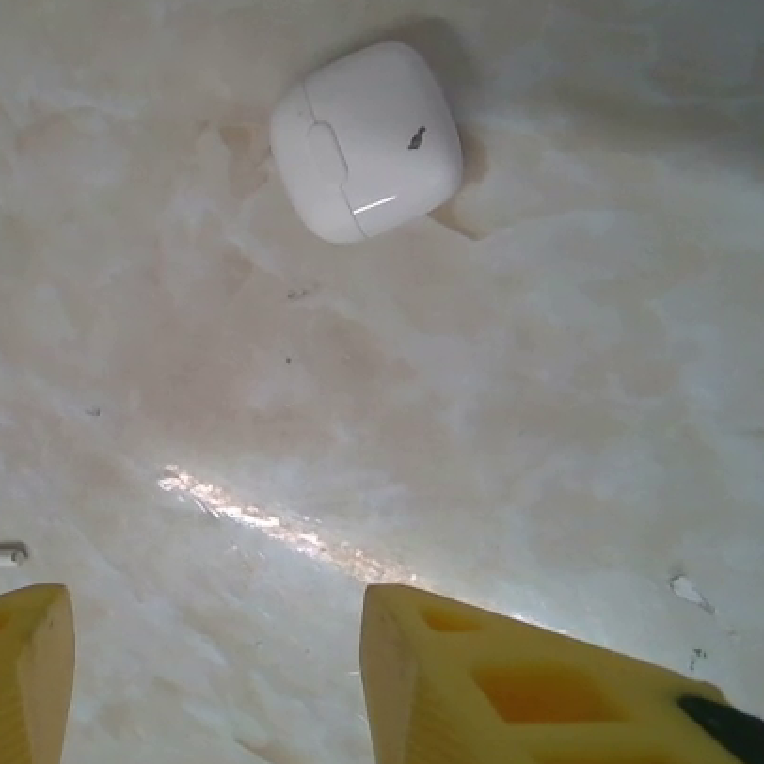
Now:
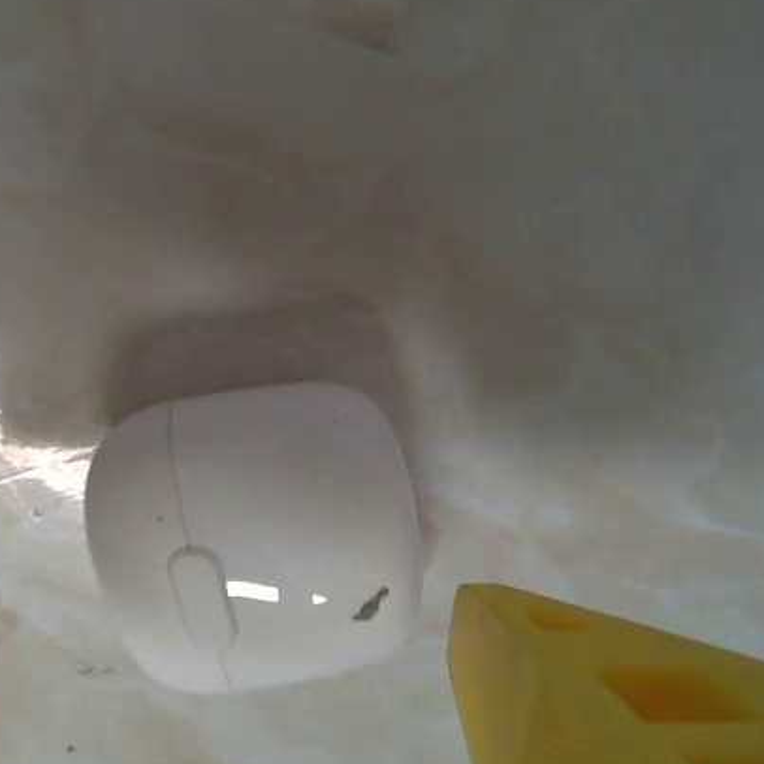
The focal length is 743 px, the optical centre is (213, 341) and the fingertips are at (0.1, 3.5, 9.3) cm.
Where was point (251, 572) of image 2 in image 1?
[350, 130]
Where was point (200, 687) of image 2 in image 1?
[342, 234]
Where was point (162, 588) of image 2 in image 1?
[306, 151]
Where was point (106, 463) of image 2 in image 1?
[276, 104]
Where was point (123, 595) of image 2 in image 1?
[290, 169]
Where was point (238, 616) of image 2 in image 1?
[346, 158]
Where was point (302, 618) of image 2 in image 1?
[380, 151]
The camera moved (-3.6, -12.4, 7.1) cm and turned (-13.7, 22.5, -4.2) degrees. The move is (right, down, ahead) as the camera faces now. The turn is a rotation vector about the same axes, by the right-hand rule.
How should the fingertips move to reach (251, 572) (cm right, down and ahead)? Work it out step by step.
Match in image 1: (350, 130)
Lens distortion: small
Corrected for the turn = (350, 130) rotated by (13.7, -22.5, 4.2) degrees = (76, -82)
Disparity in y = -82 - 572 = -654 px
Pixels from centre = -82 - 341 = -423 px
Depth = (focal length × move down - pixels from centre × move ahead) / disparity = (743 × (-12.4) - (-423) × 7.1) / (-654) = (-9213.2 - (-3003.3)) / (-654) = -6209.9 / (-654) = 9.5 cm
Right of the camera = (x - centre x) × depth / focal length = (251 - 213) × 9.5 / 743 = 0.5 cm
Down from the camera = (y - centre y) × depth / focal length = (572 - 341) × 9.5 / 743 = 3.0 cm
Offset = (right, down, depth) - fingertips = (0.5, 3.0, 9.5) - (0.1, 3.5, 9.3) = (0.4, -0.5, 0.2) cm
Between the fingers? yes
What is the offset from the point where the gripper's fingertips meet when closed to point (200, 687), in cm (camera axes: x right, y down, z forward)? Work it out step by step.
Match in image 1: (342, 234)
Lens distortion: small
Corrected for the turn = (342, 234) rotated by (13.7, -22.5, 4.2) degrees = (59, 38)
Disparity in y = 38 - 687 = -649 px
Pixels from centre = 38 - 341 = -303 px
Depth = (focal length × move down - pixels from centre × move ahead) / disparity = (743 × (-12.4) - (-303) × 7.1) / (-649) = (-9213.2 - (-2151.3)) / (-649) = -7061.9 / (-649) = 10.9 cm
Right of the camera = (x - centre x) × depth / focal length = (200 - 213) × 10.9 / 743 = -0.2 cm
Down from the camera = (y - centre y) × depth / focal length = (687 - 341) × 10.9 / 743 = 5.1 cm
Offset = (right, down, depth) - fingertips = (-0.2, 5.1, 10.9) - (0.1, 3.5, 9.3) = (-0.3, 1.6, 1.6) cm
Between the fingers? no
